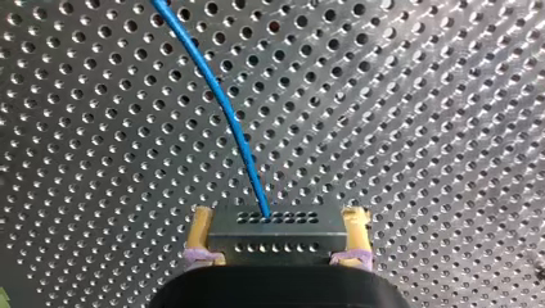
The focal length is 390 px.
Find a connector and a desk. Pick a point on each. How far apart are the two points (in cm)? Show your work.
Connector: pixel (276, 234), depth ≈ 11.1 cm
Desk: pixel (417, 128), depth ≈ 31.4 cm
Gap in the image plane ≈ 12.5 cm
Depth gap = 31.4 - 11.1 = 20.3 cm
Total distance = sqrt(gap in the image plane^2 + depth gap^2) = sqrt(12.5^2 + 20.3^2) = 23.8 cm
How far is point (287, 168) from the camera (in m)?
0.33
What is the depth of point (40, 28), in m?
0.28
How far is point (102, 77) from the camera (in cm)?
29.5
